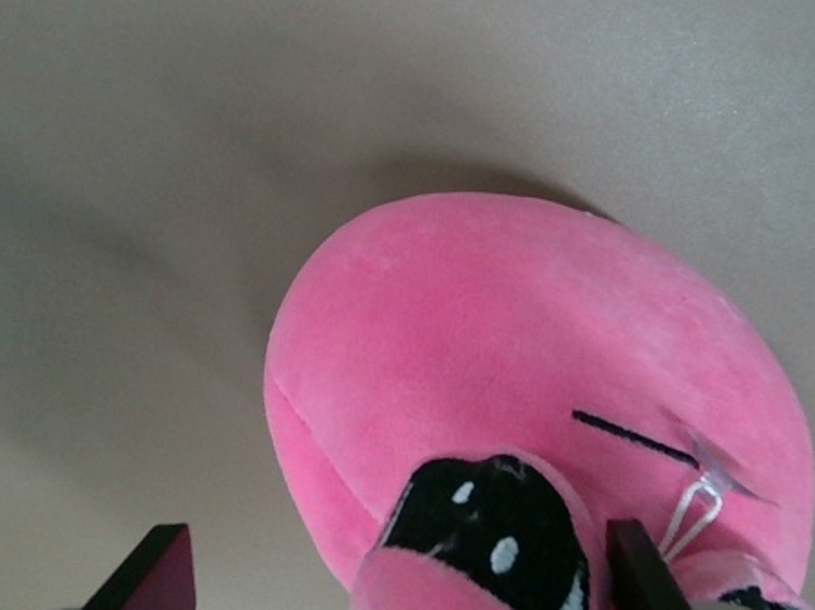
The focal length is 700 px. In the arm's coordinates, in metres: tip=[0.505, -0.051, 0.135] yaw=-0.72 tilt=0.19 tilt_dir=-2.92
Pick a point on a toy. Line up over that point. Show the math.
Toy: pixel (504, 377)
Going straight down, the gripper lands at: (400, 534)
Gap right in the picture ≈ 0.023 m
Gap up in the picture ≈ 0.013 m
Picture right, in the arm's axes = (cos(yaw), sin(yaw)) = (cos(-0.72), sin(-0.72)) = (0.752, -0.659)
Picture up, in the arm's axes = (-sin(yaw), cos(yaw)) = (0.659, 0.752)
Move = gap right * picture right + gap up * picture up = 0.023 * (0.752, -0.659) + 0.013 * (0.659, 0.752) = (0.026, -0.005) m
Goal = tip + move = (0.505, -0.051) + (0.026, -0.005) = (0.531, -0.056) m
Length of the move = sqrt(0.026^2 + (-0.005)^2) = 0.026 m
Lined up before the move (within 0.02 m)? 0.026 >= 0.02, so no
